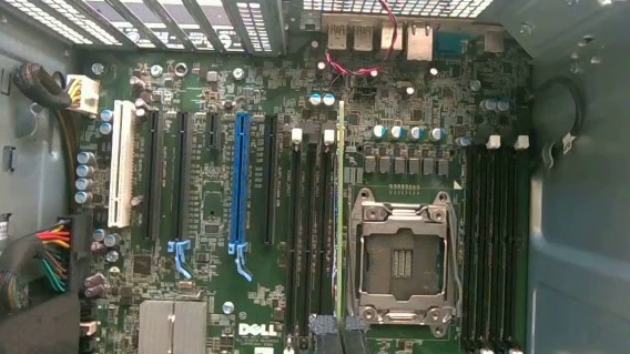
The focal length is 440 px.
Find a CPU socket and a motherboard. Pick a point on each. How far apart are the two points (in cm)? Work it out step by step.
CPU socket: at (402, 266), depth ≈ 31.0 cm
Motherboard: at (266, 194), depth ≈ 30.4 cm
Gap in the image plane ≈ 10.8 cm
Depth gap = 31.0 − 30.4 = 0.6 cm
Distance = √(gap in the image plane² + depth gap²) = √(10.8² + 0.6²) = 10.8 cm
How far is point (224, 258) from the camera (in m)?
0.309
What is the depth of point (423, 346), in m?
0.311
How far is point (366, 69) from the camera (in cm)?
31.5
